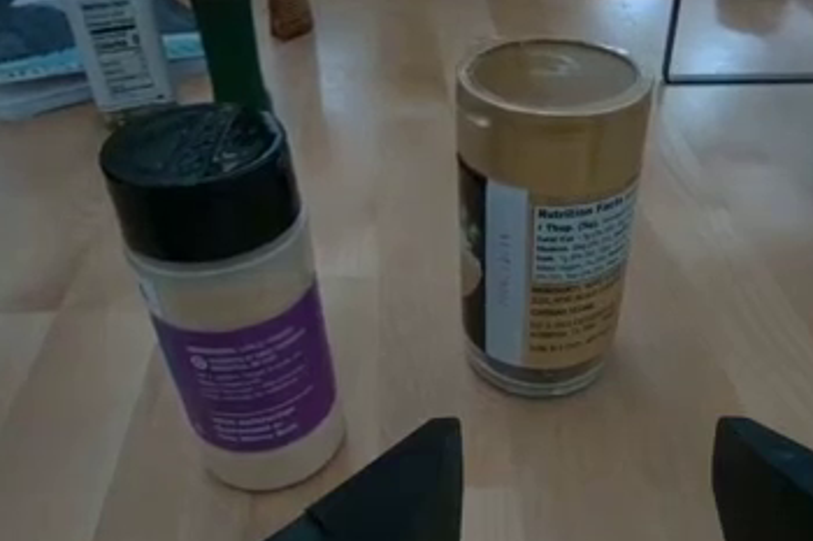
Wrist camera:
which way in the cam pic up or down so the jaws face the tan-lidded jar at (549, 94)

up

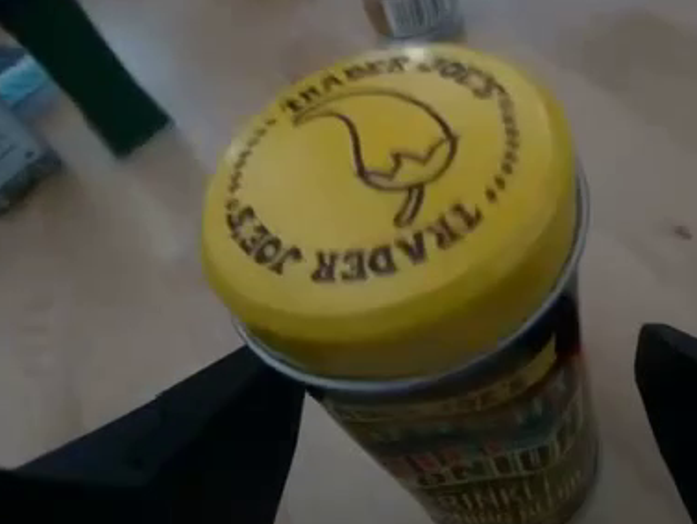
which way in the cam pic up or down so the jaws face the yellow lid

up

